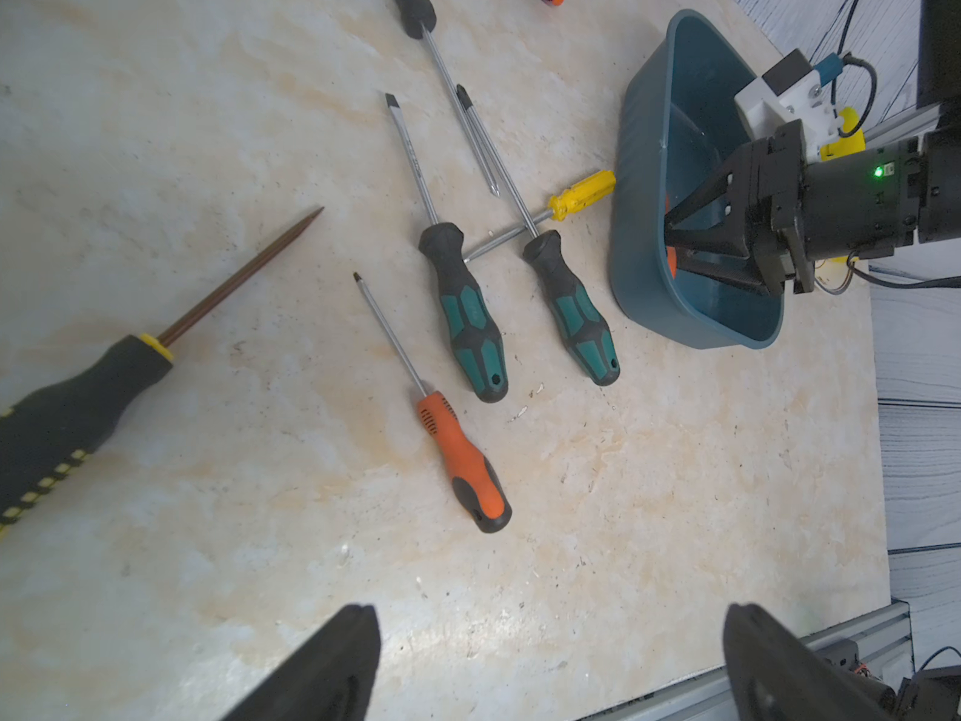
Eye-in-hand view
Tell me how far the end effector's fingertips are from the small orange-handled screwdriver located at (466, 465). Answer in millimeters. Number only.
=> 140
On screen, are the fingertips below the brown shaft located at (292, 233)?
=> yes
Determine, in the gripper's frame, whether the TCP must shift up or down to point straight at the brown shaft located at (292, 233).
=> up
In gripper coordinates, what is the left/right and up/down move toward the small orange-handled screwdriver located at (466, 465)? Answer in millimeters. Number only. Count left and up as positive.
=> (+40, -54)
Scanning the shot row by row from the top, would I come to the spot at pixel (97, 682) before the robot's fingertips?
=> no
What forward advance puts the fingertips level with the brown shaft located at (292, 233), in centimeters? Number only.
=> 15.3
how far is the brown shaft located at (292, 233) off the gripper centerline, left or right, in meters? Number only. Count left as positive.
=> +0.124
